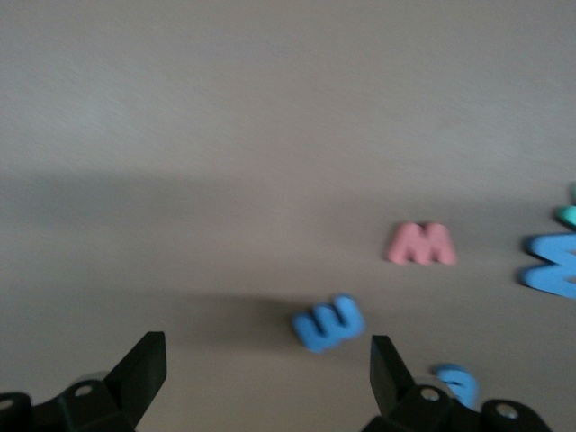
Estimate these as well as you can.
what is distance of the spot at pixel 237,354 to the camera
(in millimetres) 218mm.
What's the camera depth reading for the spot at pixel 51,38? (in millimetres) 194mm.
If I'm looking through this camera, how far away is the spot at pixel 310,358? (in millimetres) 218mm.
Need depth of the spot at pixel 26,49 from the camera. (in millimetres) 195mm.
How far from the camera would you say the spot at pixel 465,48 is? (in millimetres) 188mm.
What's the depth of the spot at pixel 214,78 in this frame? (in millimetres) 194mm.
